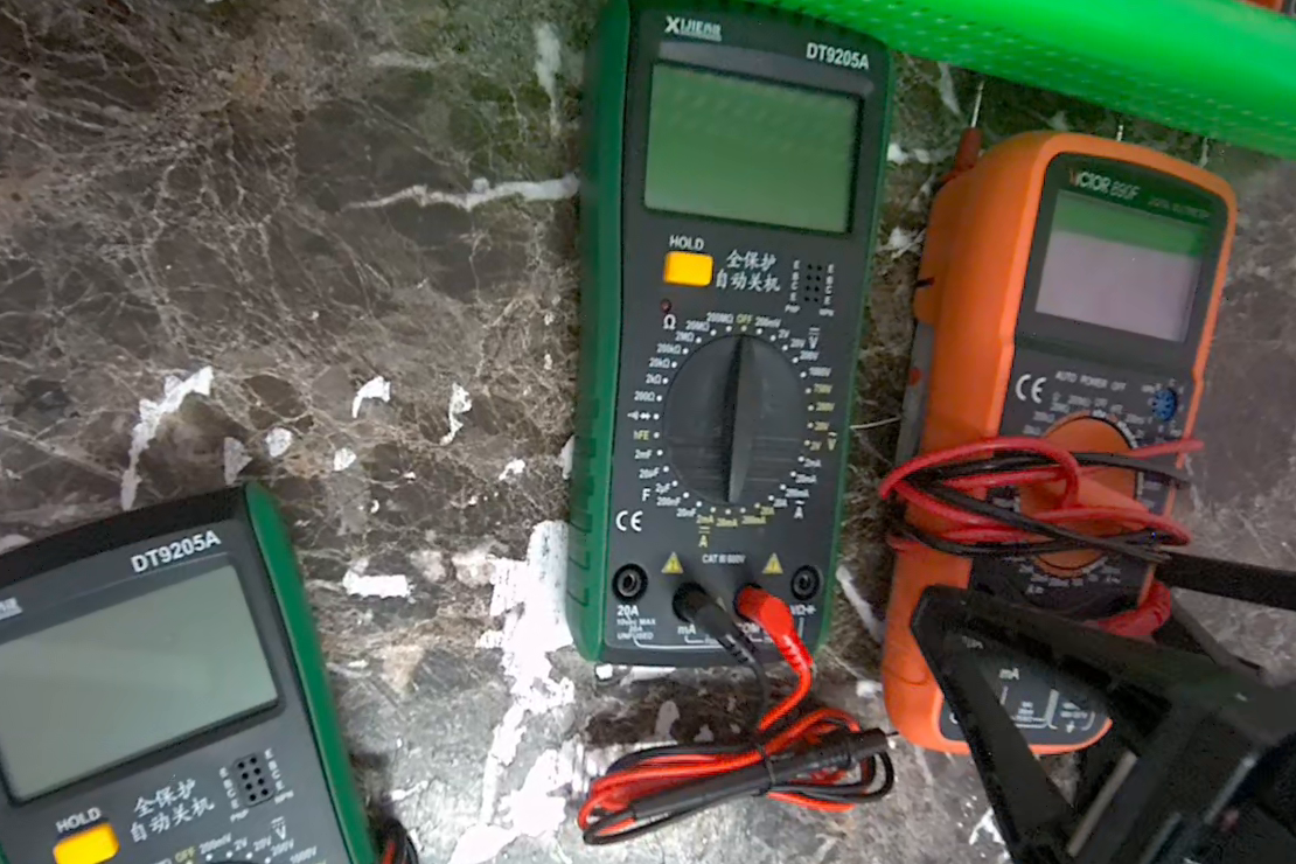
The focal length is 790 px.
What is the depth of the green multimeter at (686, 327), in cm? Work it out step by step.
Actual size ≈ 8.1 cm
Opposite edges: (582, 323), (859, 335)
Size in pixels = √((859 − 582)² + (335 − 323)²) = 277 px
Depth = focal length × actual size ÷ size in pixels = 790 × 8.1 ÷ 277 = 23.1 cm
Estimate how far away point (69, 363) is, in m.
0.200
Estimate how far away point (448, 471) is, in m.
0.227
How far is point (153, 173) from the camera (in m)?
0.200
